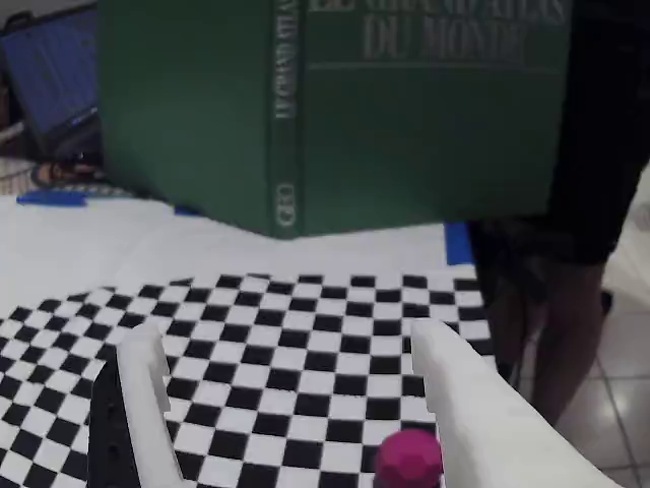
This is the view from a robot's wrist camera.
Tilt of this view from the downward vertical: 62 degrees
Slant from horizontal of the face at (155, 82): 89 degrees
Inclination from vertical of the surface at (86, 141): 85 degrees
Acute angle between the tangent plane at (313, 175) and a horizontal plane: 88 degrees
